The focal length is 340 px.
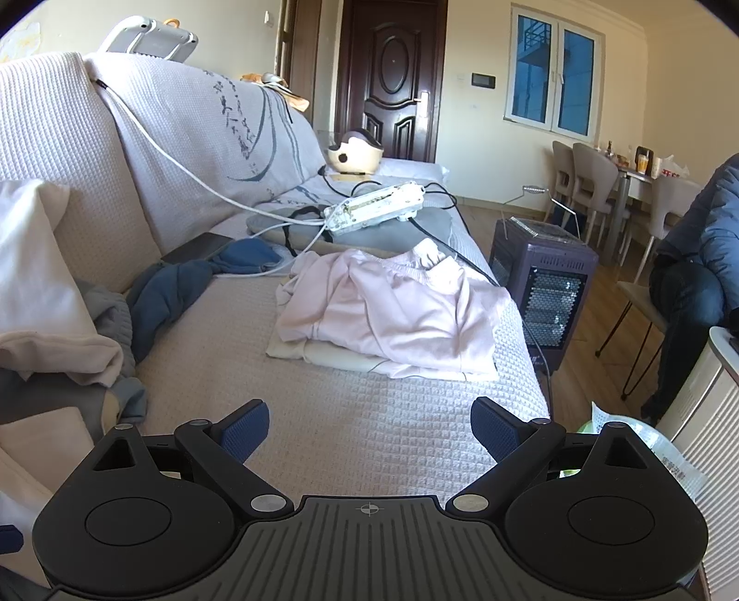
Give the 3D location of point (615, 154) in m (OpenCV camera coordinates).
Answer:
(2.288, -1.562, 2.378)

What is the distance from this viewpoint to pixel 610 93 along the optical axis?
2.34 m

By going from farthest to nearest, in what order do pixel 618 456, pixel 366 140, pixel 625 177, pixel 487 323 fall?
pixel 625 177, pixel 366 140, pixel 487 323, pixel 618 456

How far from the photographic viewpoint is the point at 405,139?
3.14 meters

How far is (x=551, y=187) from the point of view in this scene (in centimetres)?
293.2

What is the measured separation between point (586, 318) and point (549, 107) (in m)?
2.64

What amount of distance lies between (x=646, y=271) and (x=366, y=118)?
291.6cm

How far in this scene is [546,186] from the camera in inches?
117.50

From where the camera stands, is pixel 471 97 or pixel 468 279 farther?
pixel 471 97

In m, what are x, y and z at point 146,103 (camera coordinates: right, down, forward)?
(-0.473, -0.455, 0.499)

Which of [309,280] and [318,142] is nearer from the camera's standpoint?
[309,280]

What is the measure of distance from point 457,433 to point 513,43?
3.71 m

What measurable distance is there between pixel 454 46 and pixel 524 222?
2.85 meters

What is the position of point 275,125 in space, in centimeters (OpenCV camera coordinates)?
(-36.6, -73.5, 111.9)

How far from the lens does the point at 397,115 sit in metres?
3.03

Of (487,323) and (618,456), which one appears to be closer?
(618,456)

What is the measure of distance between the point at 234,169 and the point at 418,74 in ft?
9.60

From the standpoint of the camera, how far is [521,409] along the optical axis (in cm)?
31.8

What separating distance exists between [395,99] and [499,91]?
1.05 metres

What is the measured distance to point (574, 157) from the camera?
212.3cm

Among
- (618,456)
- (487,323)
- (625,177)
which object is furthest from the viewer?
(625,177)

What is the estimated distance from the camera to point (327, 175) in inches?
54.71

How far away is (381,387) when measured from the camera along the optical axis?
0.33 meters
